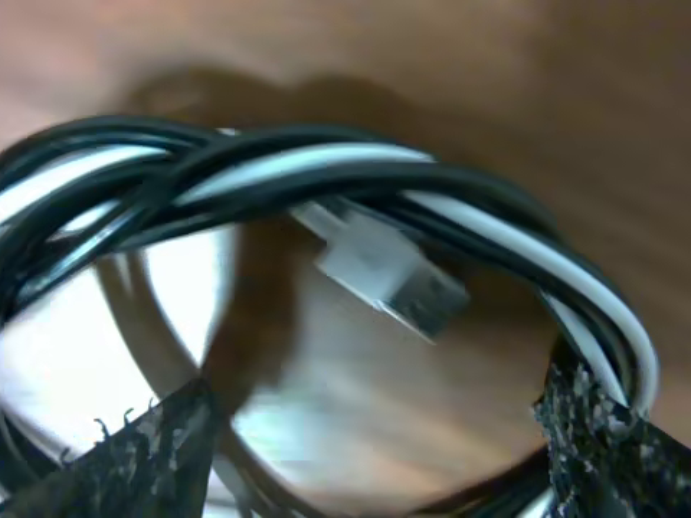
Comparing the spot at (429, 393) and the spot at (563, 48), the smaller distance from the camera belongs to the spot at (563, 48).
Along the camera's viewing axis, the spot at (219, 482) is 10.5 centimetres out.
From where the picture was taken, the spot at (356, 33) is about 7.5 centimetres away.
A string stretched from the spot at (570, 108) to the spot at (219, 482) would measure 10.4 centimetres.
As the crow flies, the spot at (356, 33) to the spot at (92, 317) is 7.3 centimetres.
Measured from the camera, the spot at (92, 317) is 9.4 centimetres away.
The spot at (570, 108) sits 7.8 centimetres from the camera.
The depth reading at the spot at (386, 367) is 9.5 centimetres.
